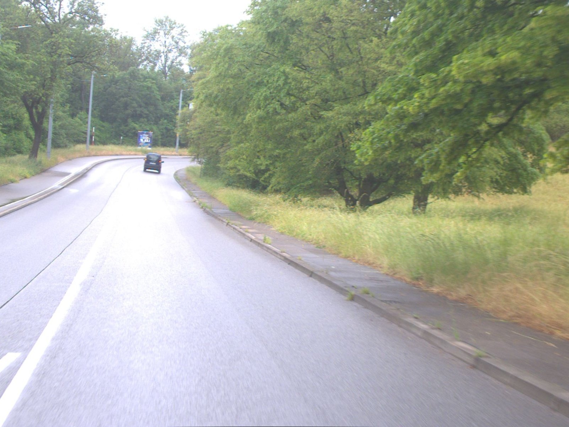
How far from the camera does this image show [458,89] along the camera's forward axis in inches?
585

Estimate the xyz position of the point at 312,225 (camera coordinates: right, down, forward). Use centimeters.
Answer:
(75, 31, 3311)

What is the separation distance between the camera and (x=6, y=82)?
60291mm

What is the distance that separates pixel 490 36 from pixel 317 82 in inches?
1123

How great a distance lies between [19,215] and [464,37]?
27539 mm

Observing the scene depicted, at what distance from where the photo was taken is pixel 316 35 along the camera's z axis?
46.1 meters

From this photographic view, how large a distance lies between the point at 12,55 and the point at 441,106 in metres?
48.2

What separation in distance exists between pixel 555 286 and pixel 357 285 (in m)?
4.34

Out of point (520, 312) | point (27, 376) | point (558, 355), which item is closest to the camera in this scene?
point (27, 376)

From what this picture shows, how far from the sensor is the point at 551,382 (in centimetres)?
936

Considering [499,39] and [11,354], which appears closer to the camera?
[11,354]

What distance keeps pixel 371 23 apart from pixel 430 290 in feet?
86.1

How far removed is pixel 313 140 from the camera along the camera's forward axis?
175ft

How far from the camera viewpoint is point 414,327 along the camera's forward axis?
1316 centimetres

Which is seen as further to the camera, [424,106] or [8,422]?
[424,106]

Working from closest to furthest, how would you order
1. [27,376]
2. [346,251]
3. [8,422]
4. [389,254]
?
[8,422] < [27,376] < [389,254] < [346,251]

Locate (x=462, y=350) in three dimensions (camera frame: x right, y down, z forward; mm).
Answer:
(1623, 1240, 11153)

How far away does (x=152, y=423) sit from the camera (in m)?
7.94

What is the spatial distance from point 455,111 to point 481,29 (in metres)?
1.12

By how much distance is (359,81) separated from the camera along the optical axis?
1794 inches

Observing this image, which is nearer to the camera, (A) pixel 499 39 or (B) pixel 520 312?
(B) pixel 520 312

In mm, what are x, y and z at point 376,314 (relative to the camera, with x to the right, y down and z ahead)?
(1116, 1214, 14793)

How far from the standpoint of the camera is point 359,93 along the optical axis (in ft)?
152
